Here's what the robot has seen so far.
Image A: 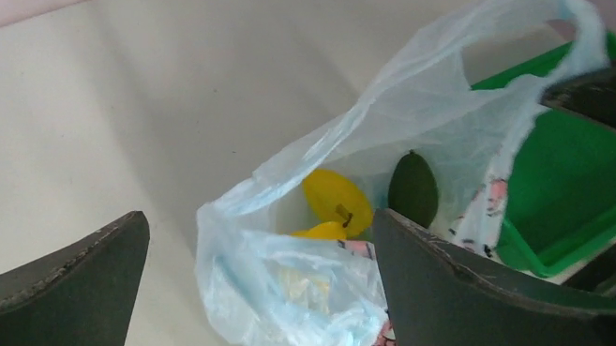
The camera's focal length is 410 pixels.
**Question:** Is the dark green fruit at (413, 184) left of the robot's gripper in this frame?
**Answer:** Nope.

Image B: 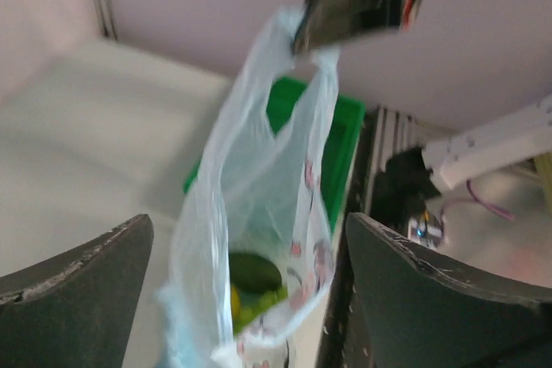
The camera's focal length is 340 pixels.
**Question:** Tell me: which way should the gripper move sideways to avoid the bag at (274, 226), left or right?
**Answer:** left

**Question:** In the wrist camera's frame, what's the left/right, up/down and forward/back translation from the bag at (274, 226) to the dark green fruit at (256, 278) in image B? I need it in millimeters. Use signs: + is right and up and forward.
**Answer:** [-28, -71, -26]

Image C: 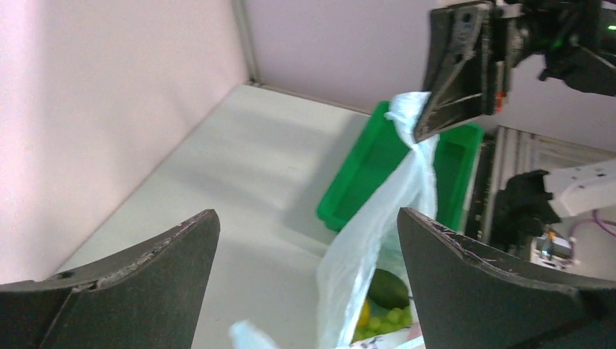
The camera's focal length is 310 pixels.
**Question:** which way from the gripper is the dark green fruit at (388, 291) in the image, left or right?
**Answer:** right

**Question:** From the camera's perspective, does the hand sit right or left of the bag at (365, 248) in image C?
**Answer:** left

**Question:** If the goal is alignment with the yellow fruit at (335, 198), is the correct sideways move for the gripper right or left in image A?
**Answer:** right

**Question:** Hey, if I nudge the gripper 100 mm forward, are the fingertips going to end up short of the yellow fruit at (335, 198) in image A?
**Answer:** Yep.

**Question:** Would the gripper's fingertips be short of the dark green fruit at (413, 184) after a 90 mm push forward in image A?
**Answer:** Yep.

